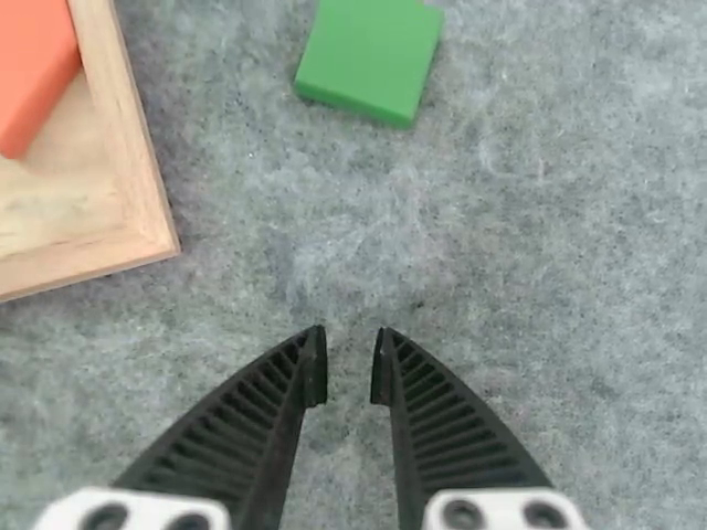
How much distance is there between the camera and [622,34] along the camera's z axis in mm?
170

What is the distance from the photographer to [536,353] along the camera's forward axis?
0.154m

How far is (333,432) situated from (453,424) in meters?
0.056

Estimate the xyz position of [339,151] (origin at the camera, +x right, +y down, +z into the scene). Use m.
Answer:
(-0.007, -0.034, 0.150)

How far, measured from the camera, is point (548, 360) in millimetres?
155

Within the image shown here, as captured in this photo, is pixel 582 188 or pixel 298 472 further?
pixel 582 188

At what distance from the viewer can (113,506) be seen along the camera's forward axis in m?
0.070

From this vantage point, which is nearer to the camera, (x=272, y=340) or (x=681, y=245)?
(x=272, y=340)

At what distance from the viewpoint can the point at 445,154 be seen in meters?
0.155

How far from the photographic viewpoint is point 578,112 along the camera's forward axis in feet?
0.536

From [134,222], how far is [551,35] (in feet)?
0.465

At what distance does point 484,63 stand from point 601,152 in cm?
4.8

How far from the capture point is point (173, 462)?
81 millimetres

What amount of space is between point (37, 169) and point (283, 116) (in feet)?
0.222

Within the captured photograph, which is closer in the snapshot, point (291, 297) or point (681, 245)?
point (291, 297)

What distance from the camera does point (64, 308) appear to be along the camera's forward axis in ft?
0.440

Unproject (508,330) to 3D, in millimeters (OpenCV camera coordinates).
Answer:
(44, 20, 153)

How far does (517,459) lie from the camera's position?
8.6cm

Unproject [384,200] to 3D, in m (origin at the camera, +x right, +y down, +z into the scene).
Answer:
(0.006, -0.020, 0.151)

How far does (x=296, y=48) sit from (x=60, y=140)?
7.1cm

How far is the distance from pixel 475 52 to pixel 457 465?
0.128m
